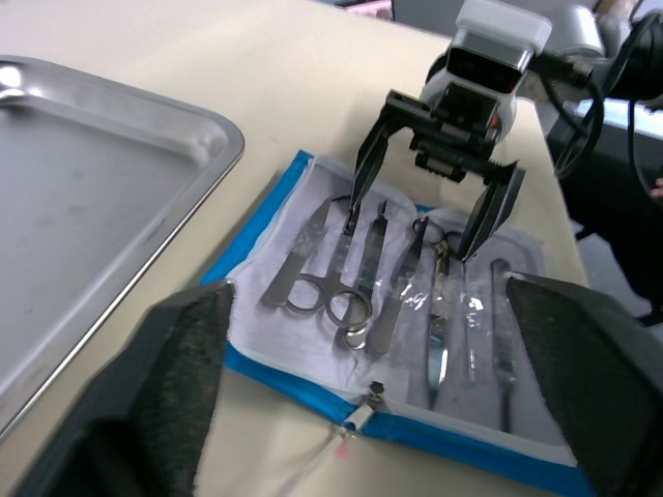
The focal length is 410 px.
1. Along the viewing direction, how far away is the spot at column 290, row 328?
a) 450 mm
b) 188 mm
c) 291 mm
b
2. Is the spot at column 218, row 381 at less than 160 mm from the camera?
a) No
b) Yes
b
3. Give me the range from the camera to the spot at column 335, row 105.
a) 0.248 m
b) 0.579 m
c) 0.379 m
c
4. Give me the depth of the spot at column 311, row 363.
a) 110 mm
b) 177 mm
b
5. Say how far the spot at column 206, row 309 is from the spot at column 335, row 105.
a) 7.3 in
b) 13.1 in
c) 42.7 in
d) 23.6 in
b
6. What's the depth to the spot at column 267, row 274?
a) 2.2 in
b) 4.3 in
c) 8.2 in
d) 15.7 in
c
